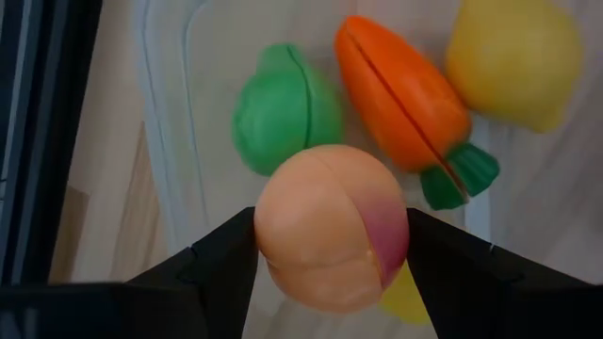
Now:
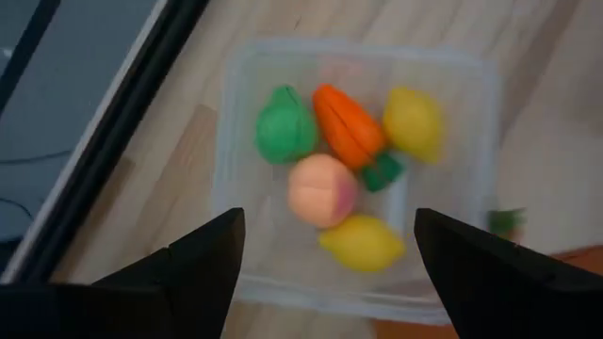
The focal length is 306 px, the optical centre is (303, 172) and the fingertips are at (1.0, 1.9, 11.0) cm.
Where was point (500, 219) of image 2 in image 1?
out of view
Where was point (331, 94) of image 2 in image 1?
[364, 31]
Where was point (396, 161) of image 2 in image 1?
[487, 154]
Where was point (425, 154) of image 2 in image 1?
[532, 118]
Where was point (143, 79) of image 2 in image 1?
[49, 76]
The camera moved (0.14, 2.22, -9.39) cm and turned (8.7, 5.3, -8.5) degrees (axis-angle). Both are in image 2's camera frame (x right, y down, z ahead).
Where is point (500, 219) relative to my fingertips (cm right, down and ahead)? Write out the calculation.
Same point in image 1: out of view, so can't triangulate
Depth ≈ 24.1 cm
Right of the camera ≈ 15.7 cm
Down from the camera ≈ 3.8 cm
Offset = (right, down, depth) − fingertips = (15.7, 3.8, 24.1) − (1.0, 1.9, 11.0) = (14.7, 1.9, 13.1) cm
Between the fingers? no
